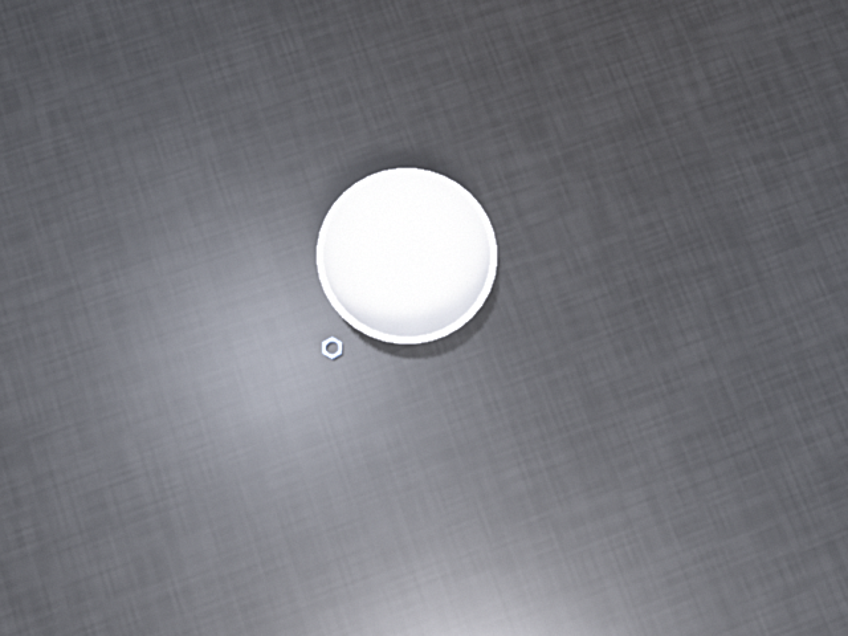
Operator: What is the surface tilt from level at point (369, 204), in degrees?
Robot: ~58°
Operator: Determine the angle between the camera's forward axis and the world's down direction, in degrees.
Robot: ~10°
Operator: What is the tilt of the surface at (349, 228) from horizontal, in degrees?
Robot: ~55°
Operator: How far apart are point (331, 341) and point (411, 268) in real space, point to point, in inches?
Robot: ~2.2 in
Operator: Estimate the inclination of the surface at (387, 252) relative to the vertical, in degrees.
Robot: ~90°
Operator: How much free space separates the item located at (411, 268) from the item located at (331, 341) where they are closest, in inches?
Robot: ~0.7 in
